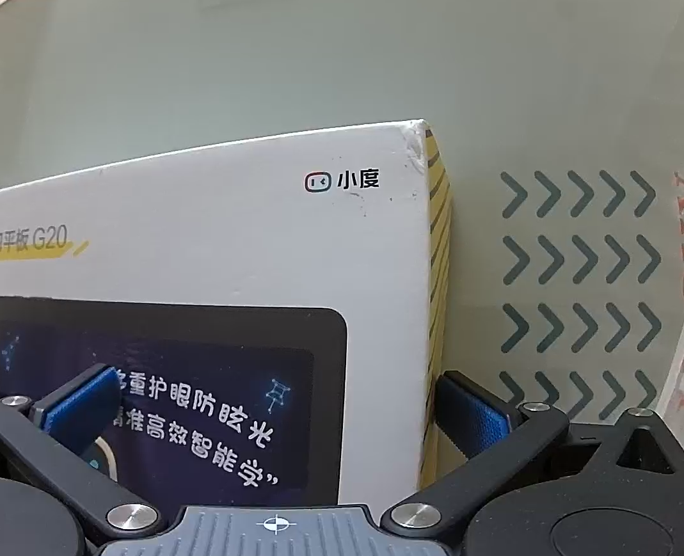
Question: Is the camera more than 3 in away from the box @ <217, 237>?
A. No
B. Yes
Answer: B.

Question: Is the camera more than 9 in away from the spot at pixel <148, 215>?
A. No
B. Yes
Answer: A.

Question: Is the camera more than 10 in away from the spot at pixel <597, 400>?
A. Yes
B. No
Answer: B.

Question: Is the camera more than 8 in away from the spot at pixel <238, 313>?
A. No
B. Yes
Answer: A.

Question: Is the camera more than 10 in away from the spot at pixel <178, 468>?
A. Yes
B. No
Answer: B.

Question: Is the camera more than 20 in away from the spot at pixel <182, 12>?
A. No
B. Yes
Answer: A.

